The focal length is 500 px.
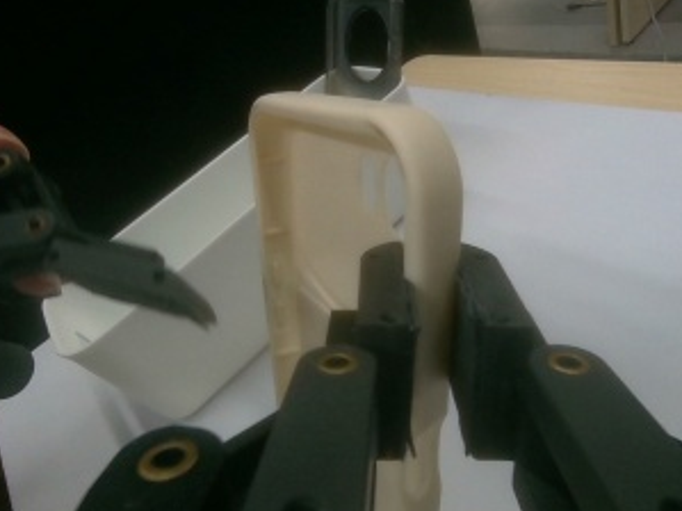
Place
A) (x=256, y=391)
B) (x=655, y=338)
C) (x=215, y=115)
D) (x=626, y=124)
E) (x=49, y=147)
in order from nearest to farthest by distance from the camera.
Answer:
1. (x=655, y=338)
2. (x=256, y=391)
3. (x=626, y=124)
4. (x=49, y=147)
5. (x=215, y=115)

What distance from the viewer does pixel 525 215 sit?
13.13 inches

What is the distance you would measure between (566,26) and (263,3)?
4.681ft

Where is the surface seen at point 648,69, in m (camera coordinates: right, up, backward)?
(0.277, 0.167, -0.422)

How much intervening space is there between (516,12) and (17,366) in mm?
2396

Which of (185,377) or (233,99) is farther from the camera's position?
(233,99)

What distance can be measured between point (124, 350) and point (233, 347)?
0.222ft

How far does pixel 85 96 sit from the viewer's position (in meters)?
0.865

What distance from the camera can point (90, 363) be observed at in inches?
11.21

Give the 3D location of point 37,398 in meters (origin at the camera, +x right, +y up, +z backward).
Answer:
(-0.250, -0.118, -0.430)

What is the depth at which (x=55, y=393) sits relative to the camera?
0.424m

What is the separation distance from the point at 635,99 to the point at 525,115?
0.093 m

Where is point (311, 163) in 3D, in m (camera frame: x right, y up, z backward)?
(-0.008, 0.025, -0.134)

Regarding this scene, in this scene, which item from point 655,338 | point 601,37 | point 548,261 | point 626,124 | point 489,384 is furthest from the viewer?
point 601,37

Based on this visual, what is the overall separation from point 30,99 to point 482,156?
2.501ft

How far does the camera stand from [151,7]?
87.5 cm

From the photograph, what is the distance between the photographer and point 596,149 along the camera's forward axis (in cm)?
34.8

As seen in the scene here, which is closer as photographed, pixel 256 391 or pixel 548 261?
pixel 548 261

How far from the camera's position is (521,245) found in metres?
0.318

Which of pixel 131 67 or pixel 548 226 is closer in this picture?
pixel 548 226

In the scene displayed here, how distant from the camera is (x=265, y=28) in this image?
1.006m

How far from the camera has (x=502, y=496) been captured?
22.1 cm

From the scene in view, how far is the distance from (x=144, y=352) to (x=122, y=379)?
0.84 inches
